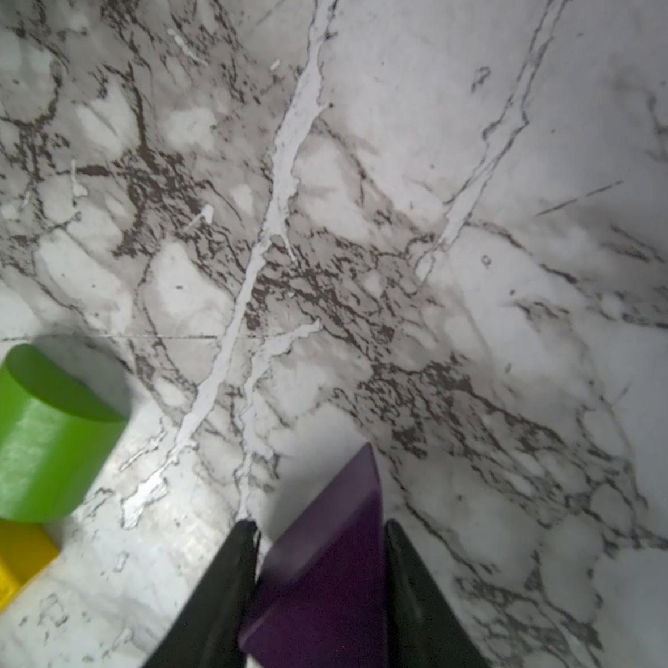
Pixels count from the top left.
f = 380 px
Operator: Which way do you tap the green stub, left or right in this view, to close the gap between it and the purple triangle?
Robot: right
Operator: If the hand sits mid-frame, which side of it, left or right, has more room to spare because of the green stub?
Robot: right
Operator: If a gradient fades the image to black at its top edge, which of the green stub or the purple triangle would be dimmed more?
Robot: the green stub
